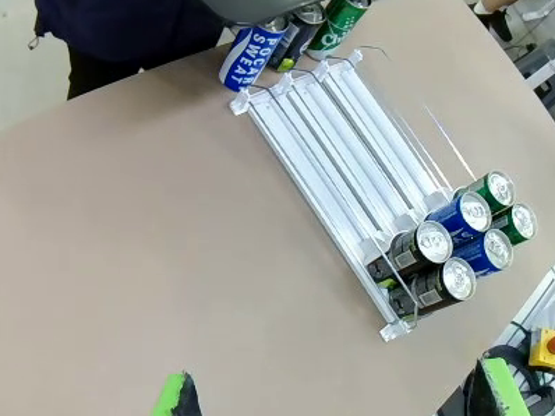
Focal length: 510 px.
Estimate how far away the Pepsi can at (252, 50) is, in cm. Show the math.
True span: about 4.8 cm
Edges: (234, 40), (267, 59)
Apparent span = sqrt((267 - 234)^2 + (59 - 40)^2) = 38 px
Distance from the camera = focal length * true span / apparent span = 510 * 4.8 / 38 = 64.4 cm
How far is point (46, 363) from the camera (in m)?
0.47
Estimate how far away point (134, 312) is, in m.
0.53
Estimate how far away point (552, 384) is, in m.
0.94
